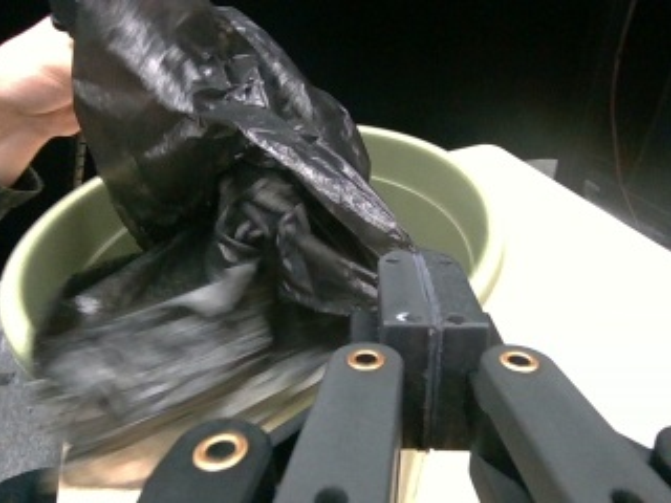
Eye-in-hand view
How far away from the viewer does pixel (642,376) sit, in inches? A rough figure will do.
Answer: 14 in.
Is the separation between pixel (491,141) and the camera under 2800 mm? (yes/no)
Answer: Yes.
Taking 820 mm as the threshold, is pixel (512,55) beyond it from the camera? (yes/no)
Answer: Yes.
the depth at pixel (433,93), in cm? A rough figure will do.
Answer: 131 cm.
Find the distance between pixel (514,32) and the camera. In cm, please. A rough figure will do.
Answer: 128 cm.
